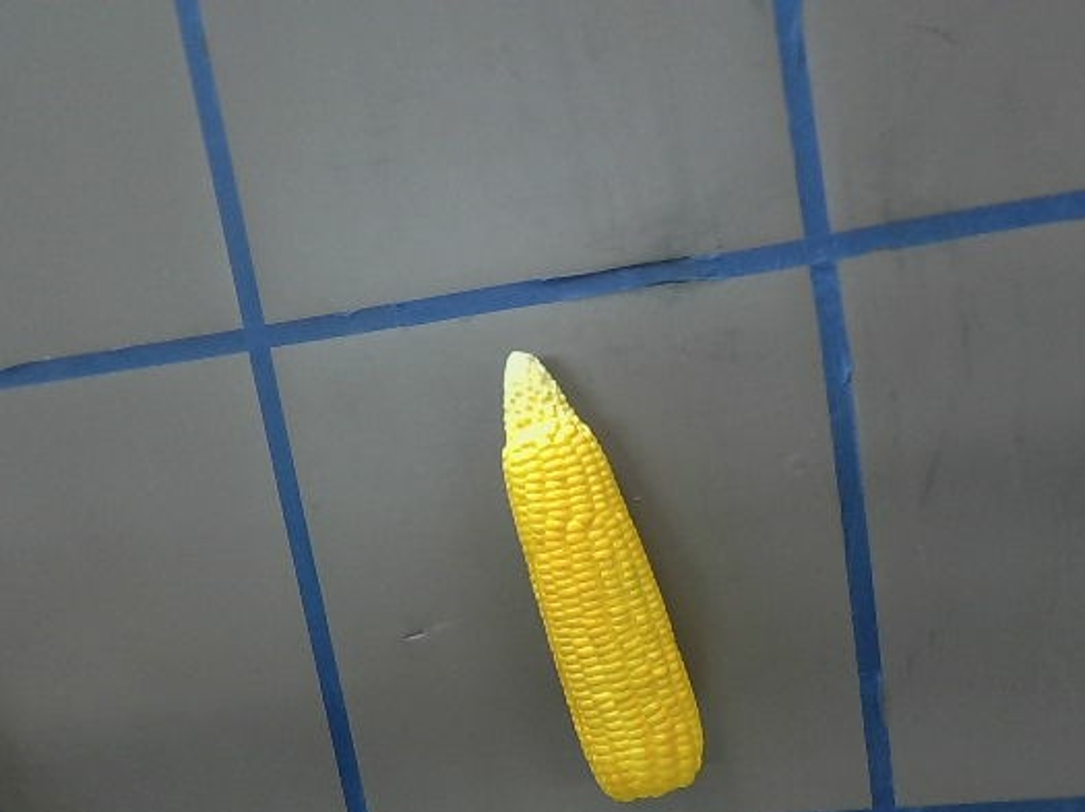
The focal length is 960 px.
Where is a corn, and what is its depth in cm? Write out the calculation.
Position in the image: (592, 579)
Opposite edges: (522, 354), (659, 794)
Size in pixels = √((659 - 522)² + (794 - 354)²) = 461 px
Physical size ≈ 17.9 cm
Distance = focal length · physical size / size in pixels = 960 · 17.9 / 461 = 37.3 cm
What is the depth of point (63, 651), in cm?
45.2
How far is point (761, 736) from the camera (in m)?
0.413
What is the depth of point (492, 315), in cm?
39.4
